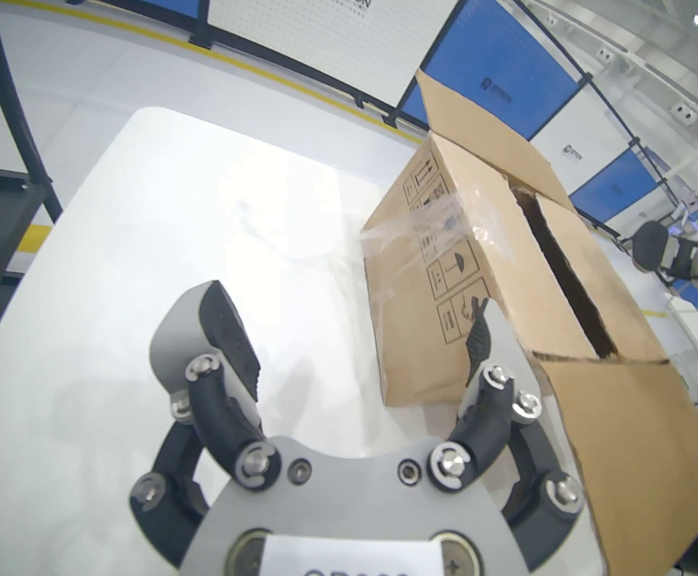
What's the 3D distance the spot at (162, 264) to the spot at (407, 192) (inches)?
Roughly 10 in
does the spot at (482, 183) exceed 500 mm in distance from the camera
No
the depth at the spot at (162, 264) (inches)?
Roughly 9 in
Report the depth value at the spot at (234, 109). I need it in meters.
Roughly 1.41 m
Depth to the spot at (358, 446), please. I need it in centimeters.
Roughly 23 cm
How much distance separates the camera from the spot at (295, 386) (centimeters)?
Roughly 24 cm
